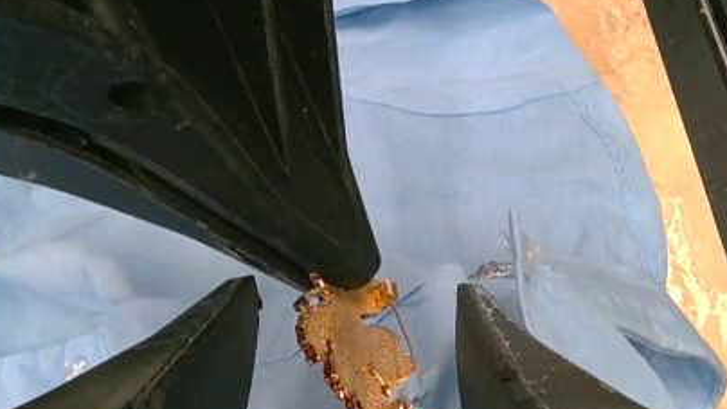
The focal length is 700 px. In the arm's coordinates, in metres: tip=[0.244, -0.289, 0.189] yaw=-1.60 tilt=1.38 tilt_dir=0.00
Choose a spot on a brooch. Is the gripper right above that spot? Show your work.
Brooch: at (364, 357)
Going straight down, the gripper lands at: (357, 304)
Gap right in the image: about 0.002 m
Gap up in the image: about -0.012 m
Image right, in the arm's axes = (cos(yaw), sin(yaw)) = (cos(-1.60), sin(-1.60)) = (-0.029, -1.000)
Image up, in the arm's axes = (-sin(yaw), cos(yaw)) = (1.000, -0.029)
Move = gap right * image right + gap up * image up = 0.002 * (-0.029, -1.000) + (-0.012) * (1.000, -0.029) = (-0.012, -0.002) m
Goal = tip + move = (0.244, -0.289) + (-0.012, -0.002) = (0.232, -0.291) m
Length of the move = sqrt((-0.012)^2 + (-0.002)^2) = 0.012 m
Lined up (within 0.02 m)? 0.012 < 0.02, so yes
